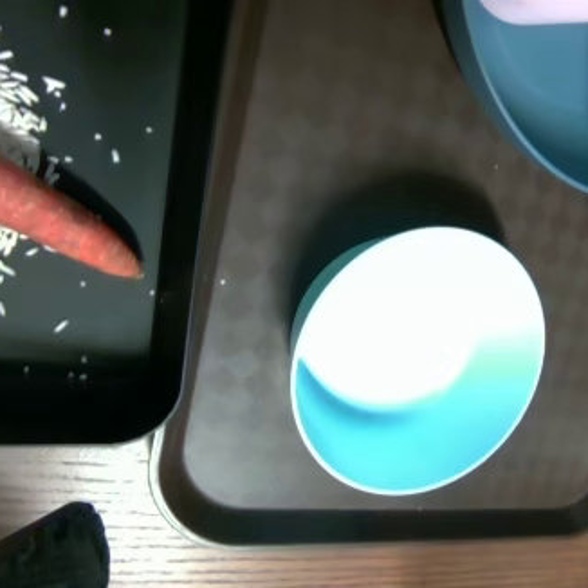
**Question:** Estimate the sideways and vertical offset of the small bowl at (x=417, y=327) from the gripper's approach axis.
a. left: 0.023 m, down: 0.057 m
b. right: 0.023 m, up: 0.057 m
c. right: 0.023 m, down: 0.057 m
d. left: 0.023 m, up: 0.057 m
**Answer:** c. right: 0.023 m, down: 0.057 m

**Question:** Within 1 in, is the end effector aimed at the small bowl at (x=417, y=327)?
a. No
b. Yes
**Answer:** a. No

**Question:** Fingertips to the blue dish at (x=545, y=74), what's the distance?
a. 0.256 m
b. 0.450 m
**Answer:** a. 0.256 m

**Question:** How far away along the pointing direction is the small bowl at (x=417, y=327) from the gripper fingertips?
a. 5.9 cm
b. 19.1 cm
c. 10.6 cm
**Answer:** b. 19.1 cm

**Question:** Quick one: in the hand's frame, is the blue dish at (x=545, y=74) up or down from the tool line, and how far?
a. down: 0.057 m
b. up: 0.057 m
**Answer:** b. up: 0.057 m

